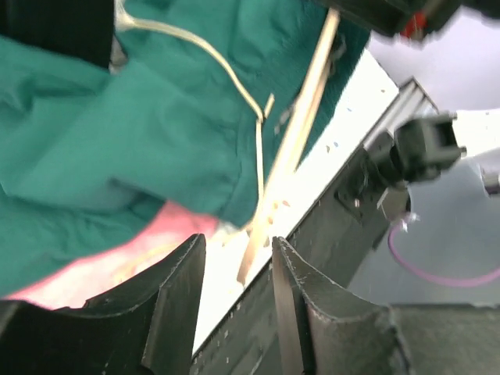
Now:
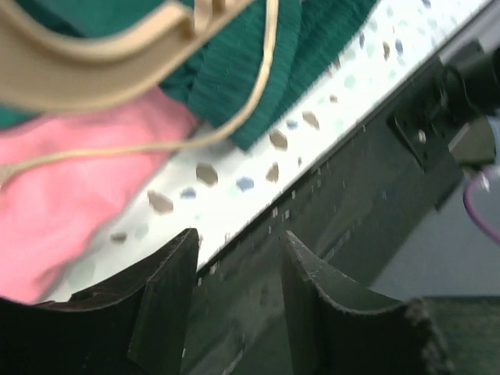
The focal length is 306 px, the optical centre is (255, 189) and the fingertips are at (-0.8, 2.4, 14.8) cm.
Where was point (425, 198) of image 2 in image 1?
[364, 242]
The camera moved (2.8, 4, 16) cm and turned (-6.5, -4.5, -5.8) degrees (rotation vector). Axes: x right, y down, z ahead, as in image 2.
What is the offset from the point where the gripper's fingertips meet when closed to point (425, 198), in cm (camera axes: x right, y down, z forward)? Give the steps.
In image 1: (364, 242)
Lens distortion: small
With the camera's turn undone = (364, 242) rotated by (6.5, 4.5, 5.8) degrees = (386, 220)
Parallax in x = 386 - 425 = -39 px
Pixels from centre = 386 - 255 = 131 px
Depth = (focal length * move right - pixels from centre * move ahead) / parallax = (306 * 2.8 - 131 * 16) / (-39) = (856.8 - 2096) / (-39) = -1239.2 / (-39) = 31.8 cm
Right of the camera: about 17.9 cm
Down from the camera: about 0.8 cm
Offset = (right, down, depth) - fingertips = (17.9, 0.8, 31.8) - (-0.8, 2.4, 14.8) = (18.7, -1.6, 17.0) cm
Is that point where the fingertips would close? no
